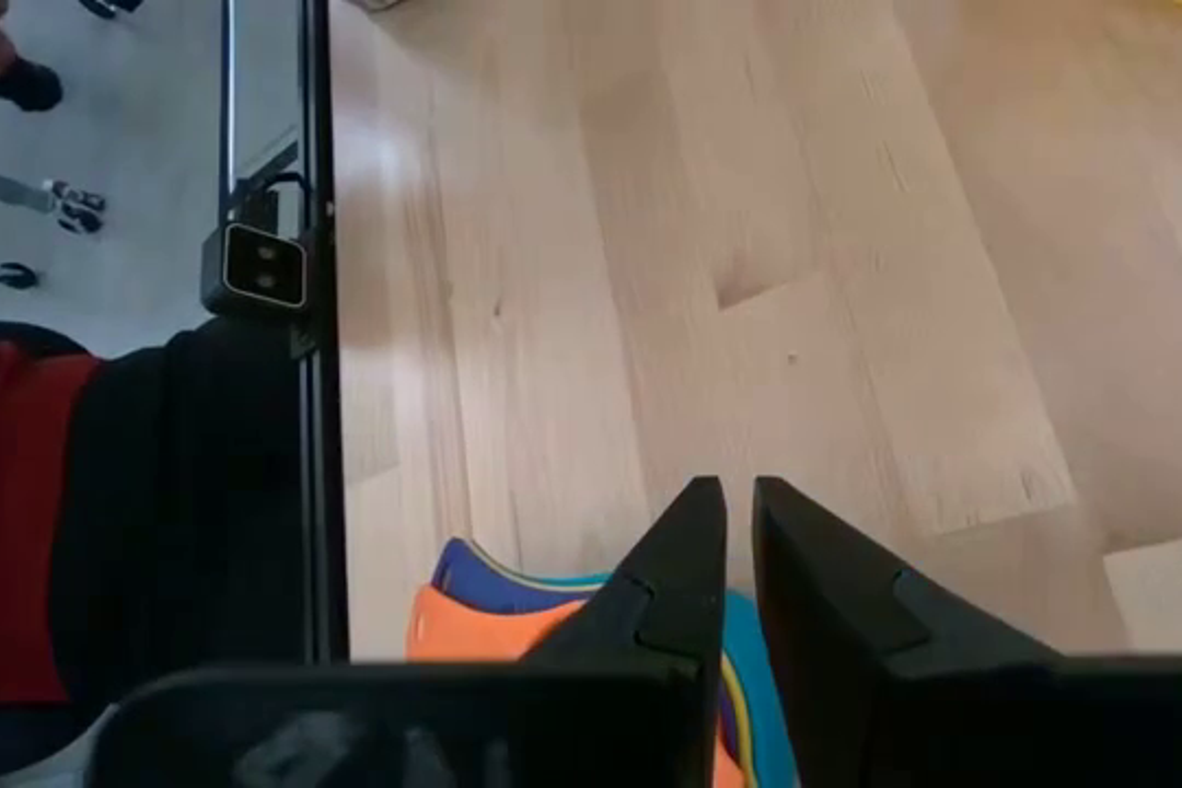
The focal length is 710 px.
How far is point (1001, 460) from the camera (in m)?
0.21
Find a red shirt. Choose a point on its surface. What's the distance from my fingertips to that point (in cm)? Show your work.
Where the fingertips would meet: pixel (755, 512), depth ≈ 10.9 cm
Red shirt: pixel (33, 386), depth ≈ 56.5 cm
Ahead = object depth - fingertip depth = 56.5 - 10.9 = 45.6 cm
Right of the fingertips ≈ -53.4 cm
Down from the fingertips ≈ -2.2 cm
Distance = √(ahead² + right² + down²) = √(45.6² + (-53.4)² + (-2.2)²) = 70.3 cm
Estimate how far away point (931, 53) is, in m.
0.25
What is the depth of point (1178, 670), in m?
0.04
